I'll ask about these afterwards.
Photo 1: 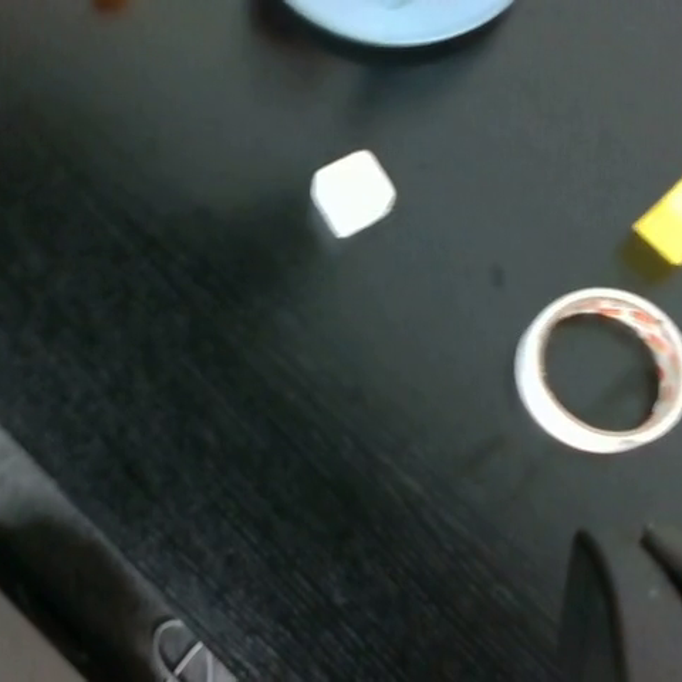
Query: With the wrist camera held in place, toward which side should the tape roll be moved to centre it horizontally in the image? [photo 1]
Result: left
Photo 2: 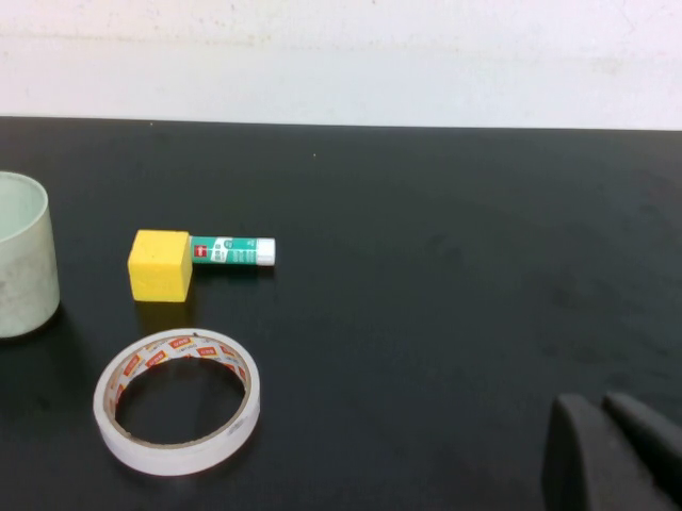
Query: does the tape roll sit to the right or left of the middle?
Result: left
